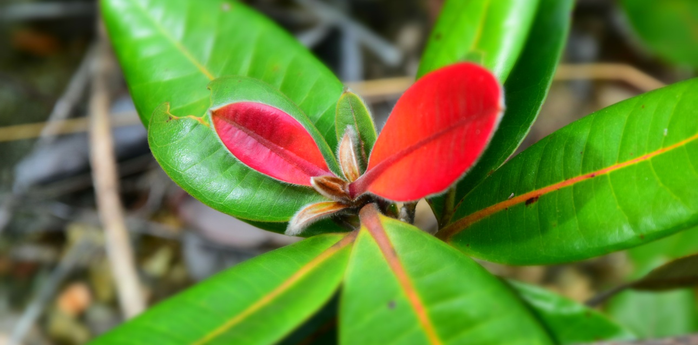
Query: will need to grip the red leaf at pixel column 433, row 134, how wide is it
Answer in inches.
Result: Roughly 1.0 inches.
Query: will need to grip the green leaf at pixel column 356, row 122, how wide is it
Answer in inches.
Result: Roughly 0.5 inches.
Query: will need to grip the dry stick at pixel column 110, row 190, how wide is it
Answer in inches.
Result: Roughly 0.4 inches.
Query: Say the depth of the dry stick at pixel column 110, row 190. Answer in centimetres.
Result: Roughly 31.1 centimetres.
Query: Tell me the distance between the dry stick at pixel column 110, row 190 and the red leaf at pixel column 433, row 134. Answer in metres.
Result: Roughly 0.210 metres.
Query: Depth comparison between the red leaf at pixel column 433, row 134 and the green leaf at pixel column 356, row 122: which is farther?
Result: The green leaf.
